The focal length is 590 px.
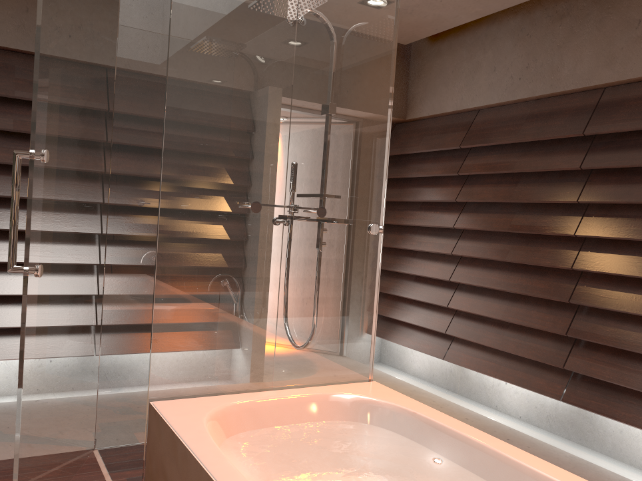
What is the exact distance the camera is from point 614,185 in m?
3.20

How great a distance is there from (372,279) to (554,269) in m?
1.70

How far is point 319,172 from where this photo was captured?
220 cm

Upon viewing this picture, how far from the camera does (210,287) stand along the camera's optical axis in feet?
6.61

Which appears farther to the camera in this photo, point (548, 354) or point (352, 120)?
point (548, 354)

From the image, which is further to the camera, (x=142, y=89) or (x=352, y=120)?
(x=142, y=89)

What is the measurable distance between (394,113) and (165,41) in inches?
94.9

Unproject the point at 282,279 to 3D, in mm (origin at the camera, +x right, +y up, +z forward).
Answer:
(-142, -141, 2151)

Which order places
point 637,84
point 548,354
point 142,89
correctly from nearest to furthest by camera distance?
1. point 142,89
2. point 637,84
3. point 548,354

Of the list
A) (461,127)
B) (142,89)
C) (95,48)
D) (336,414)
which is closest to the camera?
(336,414)

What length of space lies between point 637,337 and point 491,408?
1.28m

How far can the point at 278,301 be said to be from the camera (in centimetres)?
215

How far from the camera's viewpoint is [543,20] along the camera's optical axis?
12.1 feet

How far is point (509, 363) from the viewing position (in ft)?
12.4

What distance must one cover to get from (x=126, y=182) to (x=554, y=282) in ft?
8.08

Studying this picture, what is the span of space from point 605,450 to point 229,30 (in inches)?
117

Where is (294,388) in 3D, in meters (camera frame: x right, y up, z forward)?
(-0.10, -0.55, 2.20)

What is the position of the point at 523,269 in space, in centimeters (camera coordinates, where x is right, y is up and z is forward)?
(128, -18, 374)

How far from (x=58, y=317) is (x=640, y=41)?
3.12m

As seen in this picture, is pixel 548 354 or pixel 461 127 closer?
pixel 548 354

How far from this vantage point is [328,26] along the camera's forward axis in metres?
2.18

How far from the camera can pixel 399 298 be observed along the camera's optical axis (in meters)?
4.82

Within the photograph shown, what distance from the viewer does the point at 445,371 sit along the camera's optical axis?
4453mm
